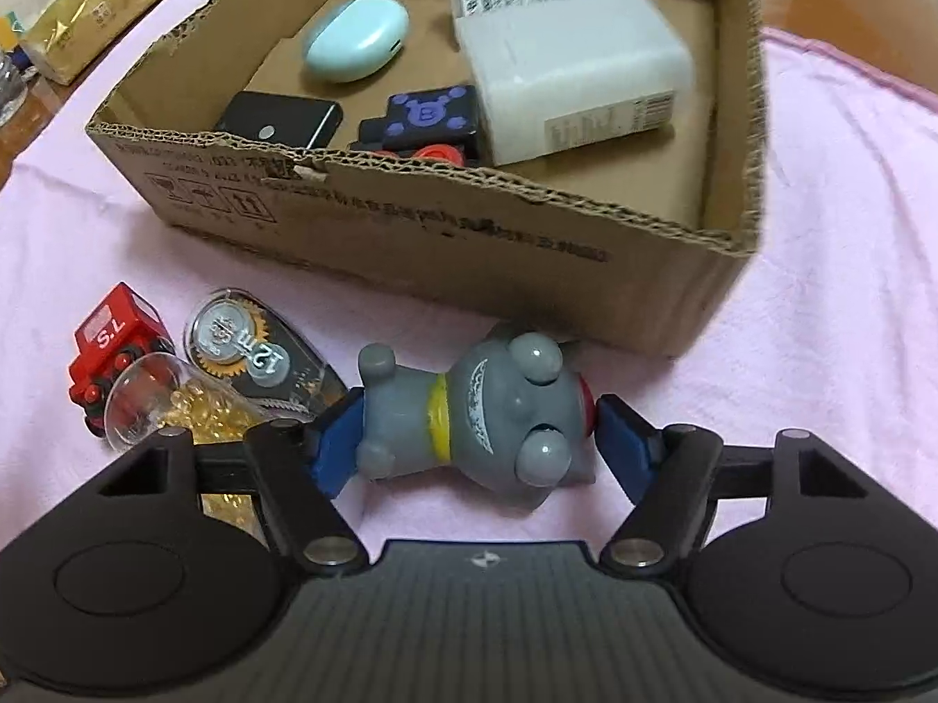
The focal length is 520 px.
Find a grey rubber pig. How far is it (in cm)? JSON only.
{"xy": [512, 418], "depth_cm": 12.2}
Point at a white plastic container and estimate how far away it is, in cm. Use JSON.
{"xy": [578, 70], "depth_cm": 17.0}
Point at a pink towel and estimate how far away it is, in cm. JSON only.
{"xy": [890, 320], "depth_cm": 17.0}
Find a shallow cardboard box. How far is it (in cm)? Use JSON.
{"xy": [593, 242], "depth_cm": 12.3}
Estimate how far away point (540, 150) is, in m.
0.188
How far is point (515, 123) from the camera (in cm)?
17.5
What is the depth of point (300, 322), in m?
0.195
